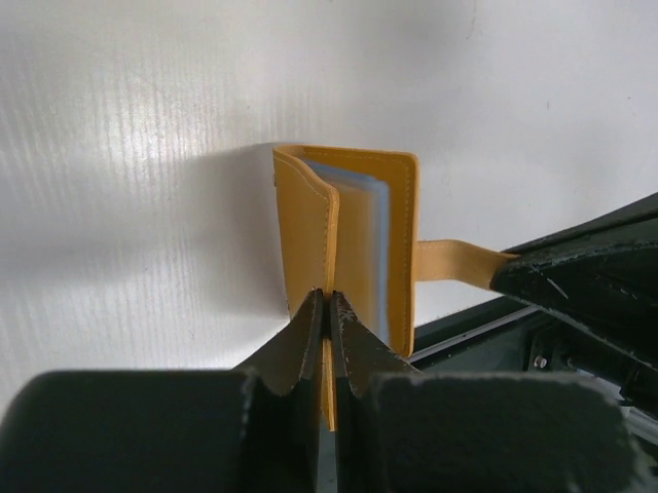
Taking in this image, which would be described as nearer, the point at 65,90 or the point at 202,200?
the point at 65,90

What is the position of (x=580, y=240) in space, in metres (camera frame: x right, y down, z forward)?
(0.102, -0.006, 0.159)

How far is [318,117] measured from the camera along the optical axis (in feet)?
0.709

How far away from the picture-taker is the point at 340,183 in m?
0.168

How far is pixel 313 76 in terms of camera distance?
208 mm

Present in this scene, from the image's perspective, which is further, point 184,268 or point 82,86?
point 184,268

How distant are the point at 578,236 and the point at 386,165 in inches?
3.29

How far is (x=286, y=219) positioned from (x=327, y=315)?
0.083m

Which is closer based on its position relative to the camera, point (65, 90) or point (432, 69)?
point (65, 90)

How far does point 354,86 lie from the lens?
224mm

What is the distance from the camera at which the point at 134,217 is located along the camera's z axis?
0.179 meters

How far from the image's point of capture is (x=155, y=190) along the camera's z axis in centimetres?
18.1

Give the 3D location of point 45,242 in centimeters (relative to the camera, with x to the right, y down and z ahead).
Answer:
(-11.4, -0.5, 16.4)

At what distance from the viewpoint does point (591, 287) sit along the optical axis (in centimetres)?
15.6

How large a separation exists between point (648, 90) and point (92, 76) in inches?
20.99

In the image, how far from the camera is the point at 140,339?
0.195m

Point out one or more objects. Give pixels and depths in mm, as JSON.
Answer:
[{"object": "card holder", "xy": [360, 220], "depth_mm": 165}]

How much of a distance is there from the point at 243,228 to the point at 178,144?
0.051m
